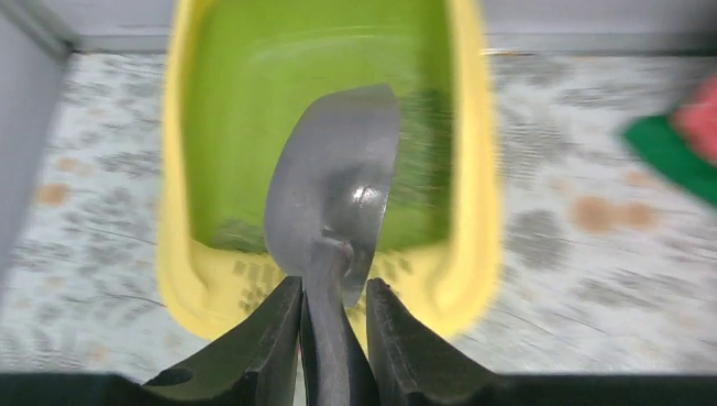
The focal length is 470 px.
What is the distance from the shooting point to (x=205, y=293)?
36.2 cm

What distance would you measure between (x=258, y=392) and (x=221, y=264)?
12.73 inches

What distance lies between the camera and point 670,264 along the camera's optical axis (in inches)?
17.04

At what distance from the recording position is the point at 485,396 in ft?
0.125

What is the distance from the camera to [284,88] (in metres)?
0.528

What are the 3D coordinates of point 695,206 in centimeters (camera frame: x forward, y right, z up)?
(45.0, 31.5, -0.3)

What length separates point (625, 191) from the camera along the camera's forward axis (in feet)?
1.511

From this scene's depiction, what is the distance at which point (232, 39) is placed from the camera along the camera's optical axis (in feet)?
1.595

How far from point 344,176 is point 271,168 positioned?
34.8cm

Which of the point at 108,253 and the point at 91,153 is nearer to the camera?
the point at 108,253

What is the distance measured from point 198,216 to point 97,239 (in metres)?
0.170

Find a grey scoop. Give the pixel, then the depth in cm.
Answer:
[340, 176], 15.7 cm

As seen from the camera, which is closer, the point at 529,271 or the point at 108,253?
the point at 529,271

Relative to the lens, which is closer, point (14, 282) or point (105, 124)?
point (14, 282)

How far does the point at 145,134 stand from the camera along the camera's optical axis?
531mm

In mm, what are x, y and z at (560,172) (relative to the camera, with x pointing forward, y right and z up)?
(473, 198, 30)

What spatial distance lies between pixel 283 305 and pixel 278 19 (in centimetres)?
46.0

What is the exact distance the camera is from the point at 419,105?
0.501 metres
